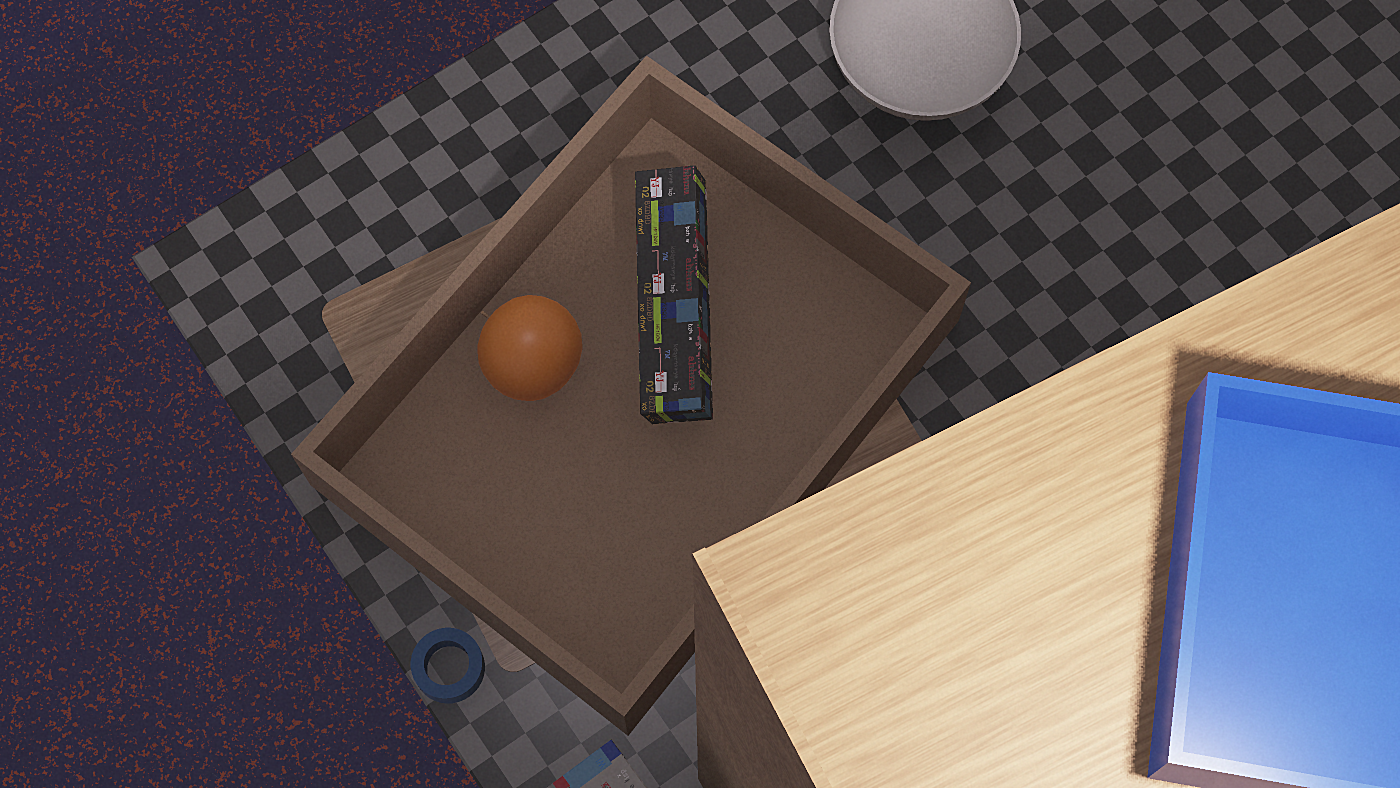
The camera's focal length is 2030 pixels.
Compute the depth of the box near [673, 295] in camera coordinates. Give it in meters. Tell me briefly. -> About 1.48 meters from the camera.
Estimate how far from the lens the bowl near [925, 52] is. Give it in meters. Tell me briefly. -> Looks like 1.61 meters.
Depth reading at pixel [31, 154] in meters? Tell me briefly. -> The depth is 2.41 meters.
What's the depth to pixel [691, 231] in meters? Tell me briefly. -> Close to 1.49 meters.
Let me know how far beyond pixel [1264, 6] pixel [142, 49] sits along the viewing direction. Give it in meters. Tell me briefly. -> My estimate is 0.83 meters.
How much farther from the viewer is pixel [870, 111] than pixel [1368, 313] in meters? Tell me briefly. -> I'd say 0.71 meters.
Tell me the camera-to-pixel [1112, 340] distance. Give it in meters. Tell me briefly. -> Estimated at 1.53 meters.
